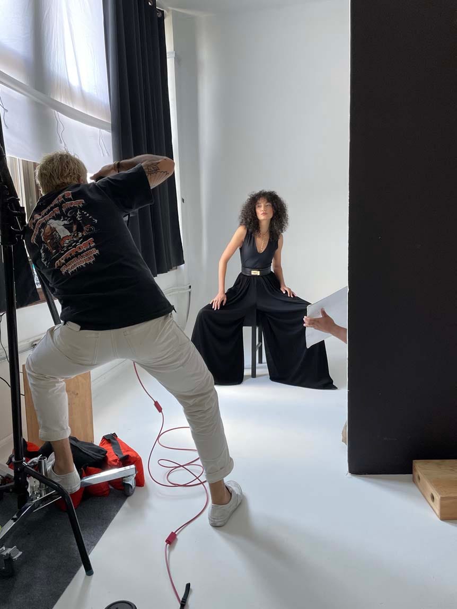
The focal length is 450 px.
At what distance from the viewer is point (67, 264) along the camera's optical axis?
1272 mm

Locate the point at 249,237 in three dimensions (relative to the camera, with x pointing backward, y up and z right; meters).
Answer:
(-3.07, 0.46, 0.14)

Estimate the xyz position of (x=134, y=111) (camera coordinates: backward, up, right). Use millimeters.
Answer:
(-3070, 1321, -639)

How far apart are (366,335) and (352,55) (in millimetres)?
955

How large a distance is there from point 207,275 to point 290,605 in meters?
3.25

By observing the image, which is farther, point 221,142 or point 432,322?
point 221,142

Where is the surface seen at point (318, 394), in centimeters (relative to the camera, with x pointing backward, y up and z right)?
(-260, -52, 52)

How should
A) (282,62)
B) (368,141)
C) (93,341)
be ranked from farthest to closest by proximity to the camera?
(282,62), (368,141), (93,341)

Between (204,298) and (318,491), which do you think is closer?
(318,491)

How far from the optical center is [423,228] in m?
1.56

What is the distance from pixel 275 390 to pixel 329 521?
1264mm

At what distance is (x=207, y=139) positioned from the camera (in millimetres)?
4000

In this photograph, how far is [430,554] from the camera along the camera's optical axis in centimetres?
129

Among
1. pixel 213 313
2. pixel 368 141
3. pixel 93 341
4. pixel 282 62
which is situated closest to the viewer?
pixel 93 341

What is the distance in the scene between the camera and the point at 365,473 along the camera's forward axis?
5.61ft

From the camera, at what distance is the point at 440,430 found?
1.65 metres

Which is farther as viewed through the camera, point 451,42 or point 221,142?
point 221,142

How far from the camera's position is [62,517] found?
1521 millimetres

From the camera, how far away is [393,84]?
1498mm

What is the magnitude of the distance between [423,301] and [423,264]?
134mm

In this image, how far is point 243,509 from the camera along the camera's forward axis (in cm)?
152

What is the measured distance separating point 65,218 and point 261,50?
3.26 metres

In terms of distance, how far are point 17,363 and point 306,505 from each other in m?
1.04
